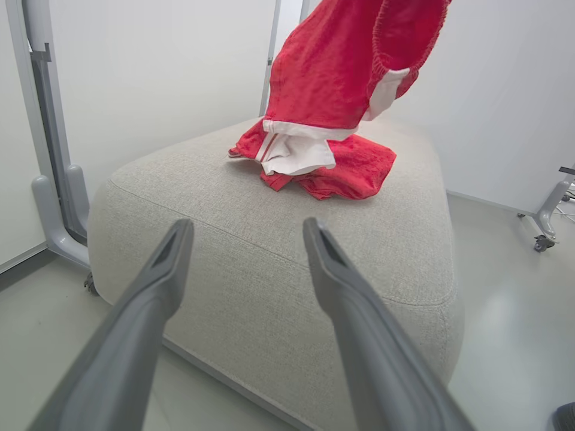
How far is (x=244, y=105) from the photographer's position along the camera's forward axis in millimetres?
1359

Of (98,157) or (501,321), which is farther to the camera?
(501,321)

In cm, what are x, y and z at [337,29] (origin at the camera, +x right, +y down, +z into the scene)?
(5.7, -21.1, 32.7)

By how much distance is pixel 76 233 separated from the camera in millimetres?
699

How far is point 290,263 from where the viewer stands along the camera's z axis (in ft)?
1.103

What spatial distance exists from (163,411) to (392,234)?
18.26 inches

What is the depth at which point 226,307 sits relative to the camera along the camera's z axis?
365mm

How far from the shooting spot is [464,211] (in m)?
1.367

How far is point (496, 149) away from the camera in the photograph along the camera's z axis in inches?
49.25

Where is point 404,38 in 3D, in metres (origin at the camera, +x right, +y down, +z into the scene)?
(0.110, -0.167, 0.278)

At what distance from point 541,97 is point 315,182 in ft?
3.930

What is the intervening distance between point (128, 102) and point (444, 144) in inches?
48.28

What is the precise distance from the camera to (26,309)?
55.9 cm

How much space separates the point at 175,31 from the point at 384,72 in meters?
0.773

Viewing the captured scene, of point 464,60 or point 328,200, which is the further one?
point 464,60

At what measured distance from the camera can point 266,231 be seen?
0.358 meters

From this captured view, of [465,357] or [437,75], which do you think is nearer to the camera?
[465,357]
